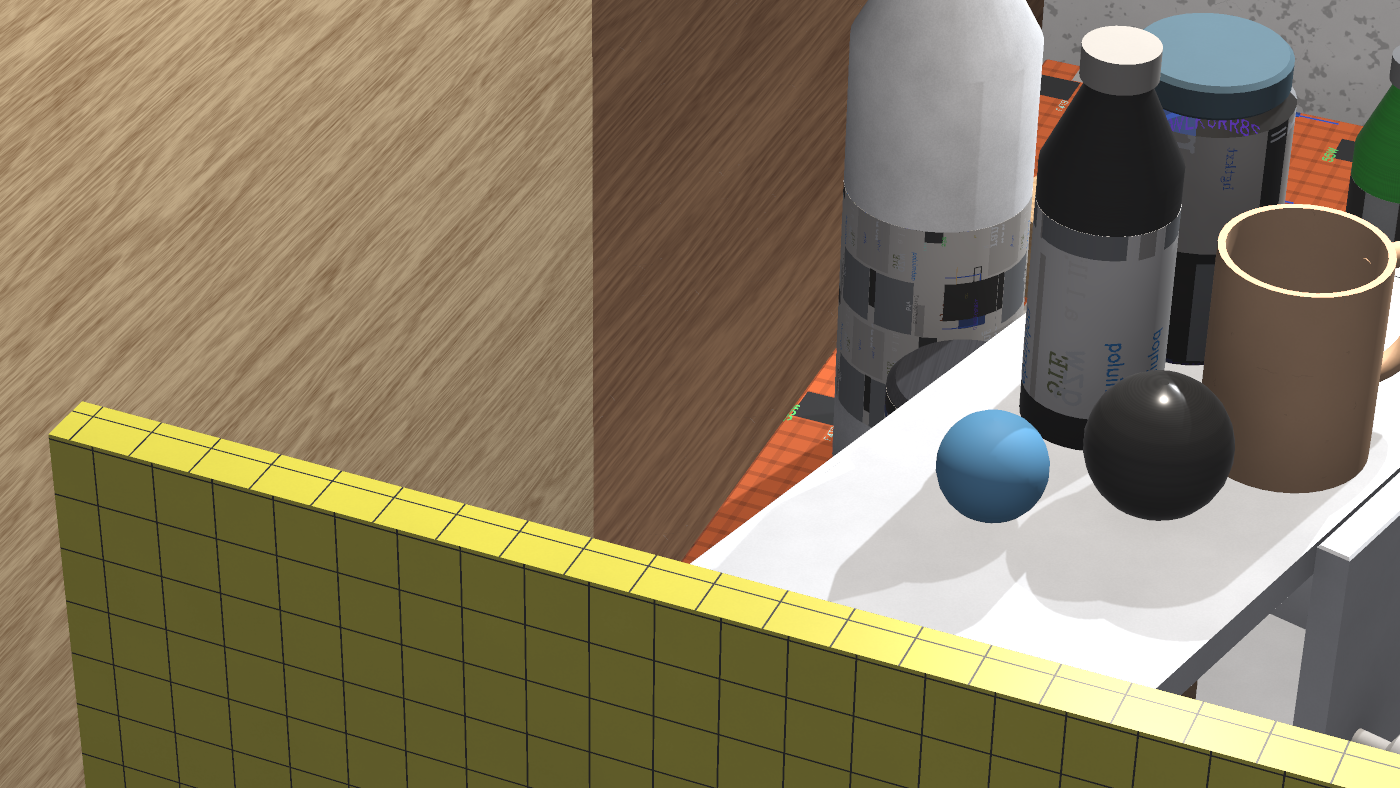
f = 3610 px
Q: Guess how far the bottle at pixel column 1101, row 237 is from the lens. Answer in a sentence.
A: From where the picture was taken, the bottle at pixel column 1101, row 237 is about 1.35 m away.
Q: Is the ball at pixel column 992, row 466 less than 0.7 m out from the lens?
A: No.
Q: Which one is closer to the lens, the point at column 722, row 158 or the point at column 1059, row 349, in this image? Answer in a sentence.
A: Between the point at column 722, row 158 and the point at column 1059, row 349, the one more in the foreground is the point at column 1059, row 349.
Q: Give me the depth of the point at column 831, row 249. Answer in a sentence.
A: The estimated depth of the point at column 831, row 249 from the camera is 3.56 m.
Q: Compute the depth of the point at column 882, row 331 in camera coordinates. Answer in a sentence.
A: From the viewpoint of this photo, the point at column 882, row 331 is 1.68 m away.
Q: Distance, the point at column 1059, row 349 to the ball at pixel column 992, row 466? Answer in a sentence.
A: The estimated distance from the ball at pixel column 992, row 466 to the point at column 1059, row 349 is 0.07 m.
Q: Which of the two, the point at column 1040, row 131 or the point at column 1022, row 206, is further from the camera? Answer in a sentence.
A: Of the pair the point at column 1040, row 131 and the point at column 1022, row 206, the one farther out is the point at column 1040, row 131.
